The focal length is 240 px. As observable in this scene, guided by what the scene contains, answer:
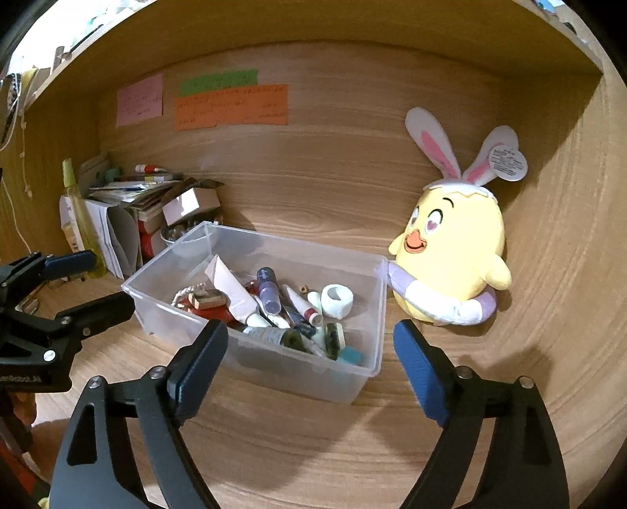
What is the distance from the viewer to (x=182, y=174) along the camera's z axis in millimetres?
383

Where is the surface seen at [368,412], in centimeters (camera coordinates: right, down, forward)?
(5.6, 14.3, 18.9)

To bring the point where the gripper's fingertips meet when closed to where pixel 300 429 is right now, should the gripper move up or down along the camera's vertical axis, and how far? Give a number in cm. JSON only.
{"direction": "down", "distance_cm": 11.3}

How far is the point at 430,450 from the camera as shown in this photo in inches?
5.82

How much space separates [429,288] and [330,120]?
0.845 feet

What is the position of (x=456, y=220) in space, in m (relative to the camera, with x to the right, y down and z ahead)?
(0.153, -0.041, 0.215)

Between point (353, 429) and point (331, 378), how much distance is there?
6.4cm

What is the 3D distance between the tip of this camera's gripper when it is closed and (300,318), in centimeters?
13.0

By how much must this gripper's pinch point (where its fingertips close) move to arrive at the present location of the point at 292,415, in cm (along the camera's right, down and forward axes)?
(-1.6, 10.5, 5.8)

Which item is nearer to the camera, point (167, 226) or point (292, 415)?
point (292, 415)

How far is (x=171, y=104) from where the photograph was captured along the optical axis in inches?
12.32

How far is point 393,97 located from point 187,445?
464 mm

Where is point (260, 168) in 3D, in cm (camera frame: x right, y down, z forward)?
(-7.7, -14.5, 35.9)

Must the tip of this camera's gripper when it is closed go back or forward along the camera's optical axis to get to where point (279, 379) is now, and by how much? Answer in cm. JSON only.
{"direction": "forward", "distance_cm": 7.0}

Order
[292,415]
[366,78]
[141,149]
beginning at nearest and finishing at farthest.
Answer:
[292,415] < [366,78] < [141,149]

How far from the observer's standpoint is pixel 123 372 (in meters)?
0.19

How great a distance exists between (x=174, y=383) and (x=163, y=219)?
0.38 meters

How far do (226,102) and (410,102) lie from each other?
276mm

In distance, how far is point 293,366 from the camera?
0.17m

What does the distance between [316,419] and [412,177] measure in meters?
0.33

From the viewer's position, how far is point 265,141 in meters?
0.33

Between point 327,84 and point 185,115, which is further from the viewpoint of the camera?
point 185,115

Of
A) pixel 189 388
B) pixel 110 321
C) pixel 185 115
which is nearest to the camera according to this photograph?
pixel 189 388

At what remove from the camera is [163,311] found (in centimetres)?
19.1

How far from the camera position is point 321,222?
1.277 feet

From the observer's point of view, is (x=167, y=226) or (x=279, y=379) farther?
(x=167, y=226)

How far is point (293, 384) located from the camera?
0.643 ft
